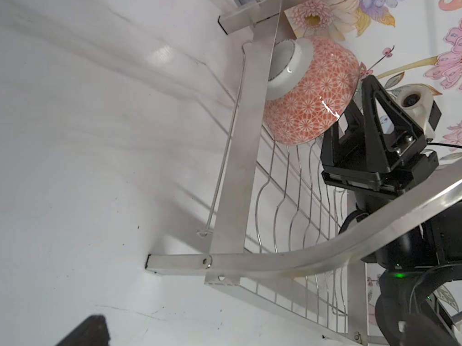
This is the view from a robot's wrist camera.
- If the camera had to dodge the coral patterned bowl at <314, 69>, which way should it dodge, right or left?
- Left.
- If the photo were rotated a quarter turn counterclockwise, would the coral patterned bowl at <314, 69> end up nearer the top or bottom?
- Top.
